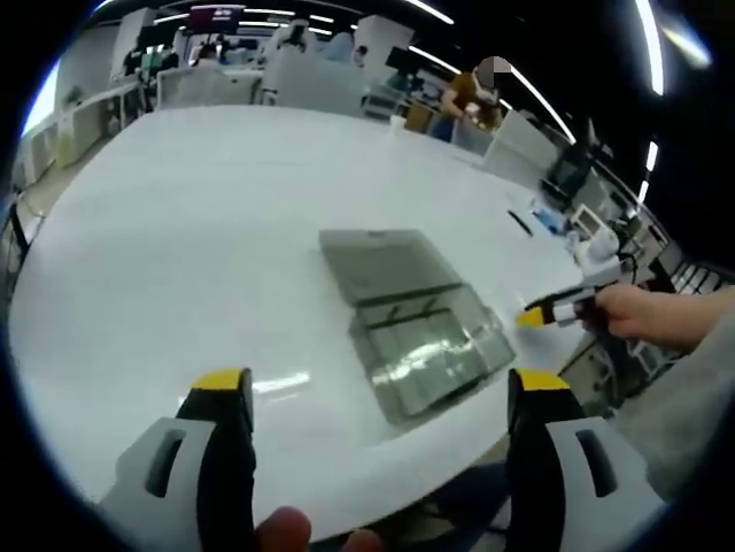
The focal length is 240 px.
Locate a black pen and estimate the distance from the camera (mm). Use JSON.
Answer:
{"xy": [519, 222], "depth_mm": 711}

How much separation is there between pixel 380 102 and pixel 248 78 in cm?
161.1

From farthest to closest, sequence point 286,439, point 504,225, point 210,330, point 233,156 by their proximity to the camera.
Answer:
point 504,225
point 233,156
point 210,330
point 286,439

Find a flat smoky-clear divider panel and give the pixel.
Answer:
(385,262)

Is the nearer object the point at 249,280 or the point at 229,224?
the point at 249,280

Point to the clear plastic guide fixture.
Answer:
(434, 351)

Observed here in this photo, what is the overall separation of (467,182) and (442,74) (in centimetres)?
413.9

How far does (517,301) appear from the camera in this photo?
15.63 inches

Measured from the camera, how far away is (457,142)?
1.385 metres

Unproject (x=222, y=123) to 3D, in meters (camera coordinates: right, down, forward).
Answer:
(-0.485, -0.448, 0.547)

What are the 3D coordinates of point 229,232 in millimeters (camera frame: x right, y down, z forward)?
(-201, -47, 284)

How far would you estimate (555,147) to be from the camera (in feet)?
3.971

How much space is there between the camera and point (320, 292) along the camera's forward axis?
27.5cm

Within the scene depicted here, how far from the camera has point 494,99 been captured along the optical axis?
120.5 centimetres

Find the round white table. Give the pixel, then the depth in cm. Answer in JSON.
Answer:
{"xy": [207, 230], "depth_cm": 27.2}

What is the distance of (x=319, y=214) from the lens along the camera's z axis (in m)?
0.374

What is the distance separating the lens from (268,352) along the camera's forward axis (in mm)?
205

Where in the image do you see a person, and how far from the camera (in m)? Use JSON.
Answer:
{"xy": [471, 98], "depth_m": 1.280}

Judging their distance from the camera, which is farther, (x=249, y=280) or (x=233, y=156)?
(x=233, y=156)

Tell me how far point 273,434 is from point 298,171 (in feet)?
1.481

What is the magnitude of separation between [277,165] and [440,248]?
0.369 metres

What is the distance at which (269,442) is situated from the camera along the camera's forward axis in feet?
0.486
